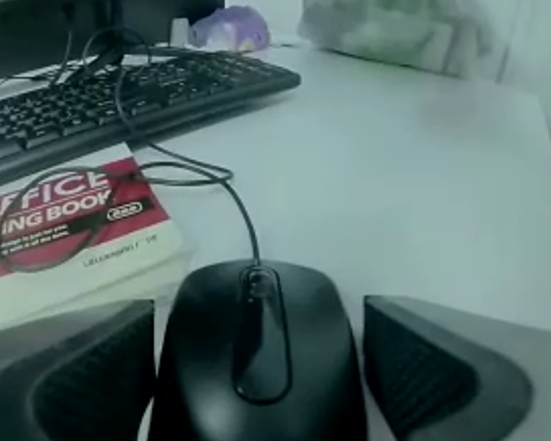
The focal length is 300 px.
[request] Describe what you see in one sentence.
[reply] A black wired mouse sits between two dark gripper fingers on a white desk, with a red and white book, a black keyboard and a purple item further back.
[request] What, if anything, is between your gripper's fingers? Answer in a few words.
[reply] A black computer mouse
[request] How far does the keyboard at (11, 144) lie from the point of view of this shot? No need to be exact. Don't use digits.
[reply] six inches
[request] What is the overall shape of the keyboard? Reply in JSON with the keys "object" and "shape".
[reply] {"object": "keyboard", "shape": "rectangular"}
